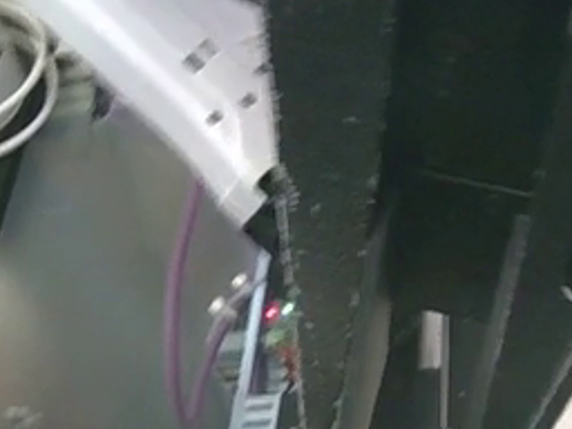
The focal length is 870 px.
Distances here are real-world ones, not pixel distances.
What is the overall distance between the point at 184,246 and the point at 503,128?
486 mm

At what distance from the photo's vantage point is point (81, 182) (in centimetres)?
72.7

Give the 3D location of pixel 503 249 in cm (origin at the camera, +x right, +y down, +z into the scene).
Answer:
(4.5, 0.7, 17.9)

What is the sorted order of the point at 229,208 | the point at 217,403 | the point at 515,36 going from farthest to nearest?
the point at 217,403, the point at 229,208, the point at 515,36

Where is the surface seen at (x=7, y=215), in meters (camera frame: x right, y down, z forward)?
(-0.218, 0.003, 0.727)

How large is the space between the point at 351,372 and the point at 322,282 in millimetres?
17

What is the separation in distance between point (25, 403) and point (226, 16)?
11.98 inches

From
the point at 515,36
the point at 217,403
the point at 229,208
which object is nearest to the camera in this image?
the point at 515,36

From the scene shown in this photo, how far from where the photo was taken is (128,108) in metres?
0.776

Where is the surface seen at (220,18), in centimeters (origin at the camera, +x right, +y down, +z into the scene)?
(-2.9, -8.9, 43.0)

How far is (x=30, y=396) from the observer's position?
59.1 centimetres

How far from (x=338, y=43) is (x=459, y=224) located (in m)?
0.056

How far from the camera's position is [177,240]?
645mm

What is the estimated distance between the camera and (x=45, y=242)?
691mm

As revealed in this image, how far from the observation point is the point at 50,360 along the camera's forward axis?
0.607m

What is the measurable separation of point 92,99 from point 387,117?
0.682 meters

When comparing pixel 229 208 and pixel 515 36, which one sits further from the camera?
pixel 229 208

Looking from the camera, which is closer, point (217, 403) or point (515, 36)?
point (515, 36)

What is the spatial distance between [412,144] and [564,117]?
0.128ft

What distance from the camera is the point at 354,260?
0.153 meters

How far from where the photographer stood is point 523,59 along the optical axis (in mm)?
147

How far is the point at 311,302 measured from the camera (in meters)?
0.156
